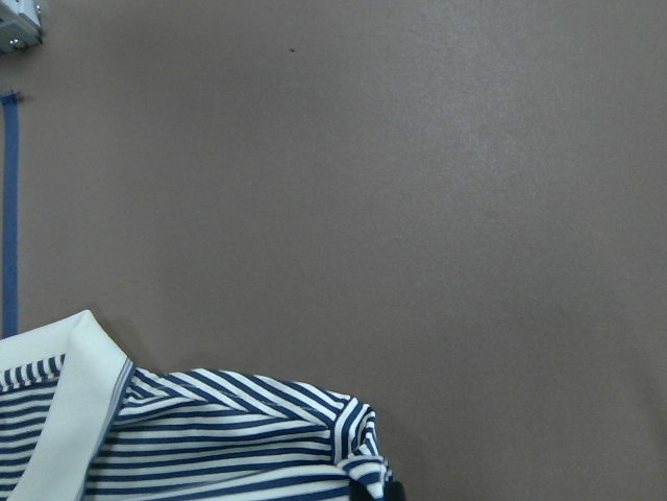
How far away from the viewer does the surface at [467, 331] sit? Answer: approximately 23.1 cm
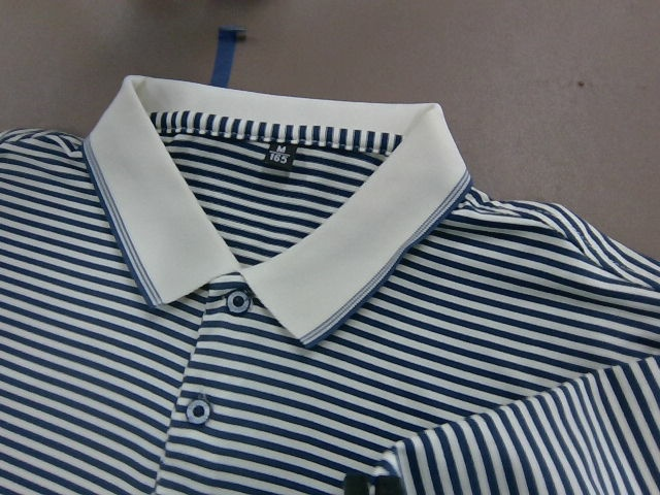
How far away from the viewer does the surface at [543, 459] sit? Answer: approximately 18.5 cm
